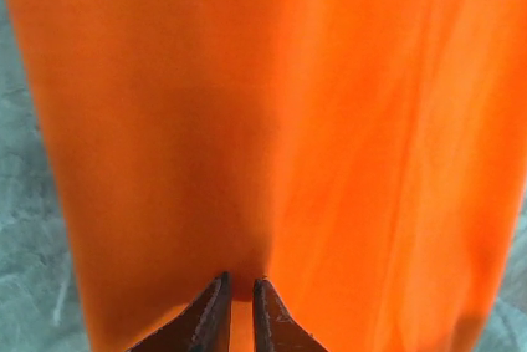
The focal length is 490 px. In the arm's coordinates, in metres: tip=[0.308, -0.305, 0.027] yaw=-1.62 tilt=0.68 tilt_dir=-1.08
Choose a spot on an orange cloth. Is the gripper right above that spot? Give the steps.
Orange cloth: pixel (305, 108)
Where the gripper would land: (225, 273)
Gap right in the picture ≈ 0.031 m
Gap up in the picture ≈ 0.048 m
Picture right, in the arm's axes = (cos(yaw), sin(yaw)) = (cos(-1.62), sin(-1.62)) = (-0.049, -0.999)
Picture up, in the arm's axes = (-sin(yaw), cos(yaw)) = (0.999, -0.049)
Move = gap right * picture right + gap up * picture up = 0.031 * (-0.049, -0.999) + 0.048 * (0.999, -0.049) = (0.046, -0.033) m
Target = tip + move = (0.308, -0.305) + (0.046, -0.033) = (0.354, -0.338) m
Length of the move = sqrt(0.046^2 + (-0.033)^2) = 0.057 m
Lined up (within 0.02 m)? 0.057 >= 0.02, so no
